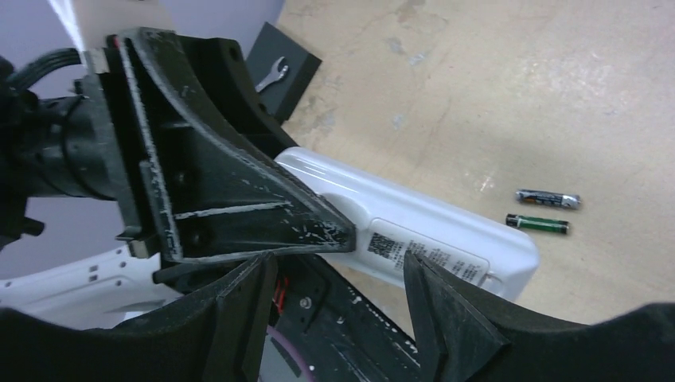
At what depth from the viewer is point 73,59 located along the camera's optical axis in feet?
0.461

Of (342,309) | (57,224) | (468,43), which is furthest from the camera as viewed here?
(57,224)

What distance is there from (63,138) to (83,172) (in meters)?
0.017

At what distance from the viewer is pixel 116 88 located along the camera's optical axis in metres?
0.137

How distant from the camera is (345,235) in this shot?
5.99 inches

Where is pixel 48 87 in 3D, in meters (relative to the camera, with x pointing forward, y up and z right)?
(0.482, 0.154, -0.418)

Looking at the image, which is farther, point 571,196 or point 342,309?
point 342,309

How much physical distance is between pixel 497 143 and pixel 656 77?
0.358 feet

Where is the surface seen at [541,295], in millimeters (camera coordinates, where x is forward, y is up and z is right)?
(255, -74, 147)

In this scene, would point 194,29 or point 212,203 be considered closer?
point 212,203

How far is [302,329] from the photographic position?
402 mm

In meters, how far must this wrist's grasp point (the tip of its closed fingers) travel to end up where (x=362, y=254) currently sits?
0.019

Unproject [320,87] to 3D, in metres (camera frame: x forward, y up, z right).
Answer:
(0.473, 0.149, -0.032)

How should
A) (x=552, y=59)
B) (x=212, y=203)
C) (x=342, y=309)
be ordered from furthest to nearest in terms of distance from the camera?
(x=342, y=309) > (x=552, y=59) > (x=212, y=203)

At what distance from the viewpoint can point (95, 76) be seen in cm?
13.3

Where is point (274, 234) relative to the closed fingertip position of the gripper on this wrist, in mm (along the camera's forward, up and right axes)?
(10, 9, -30)

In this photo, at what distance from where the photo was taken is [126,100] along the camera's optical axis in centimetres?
14.1

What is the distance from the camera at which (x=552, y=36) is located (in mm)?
282

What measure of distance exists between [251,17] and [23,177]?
50.1 cm

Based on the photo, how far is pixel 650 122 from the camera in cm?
23.0

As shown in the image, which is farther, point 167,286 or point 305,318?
point 305,318

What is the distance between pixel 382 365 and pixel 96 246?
0.529m

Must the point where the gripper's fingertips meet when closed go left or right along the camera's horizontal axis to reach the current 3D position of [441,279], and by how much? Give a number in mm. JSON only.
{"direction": "right", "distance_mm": 31}

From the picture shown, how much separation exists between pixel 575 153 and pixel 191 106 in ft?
0.863

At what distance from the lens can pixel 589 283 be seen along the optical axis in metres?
0.237

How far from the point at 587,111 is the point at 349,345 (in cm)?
30.1

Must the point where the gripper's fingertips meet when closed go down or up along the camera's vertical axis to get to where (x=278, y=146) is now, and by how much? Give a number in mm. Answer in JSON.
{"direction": "up", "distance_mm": 52}
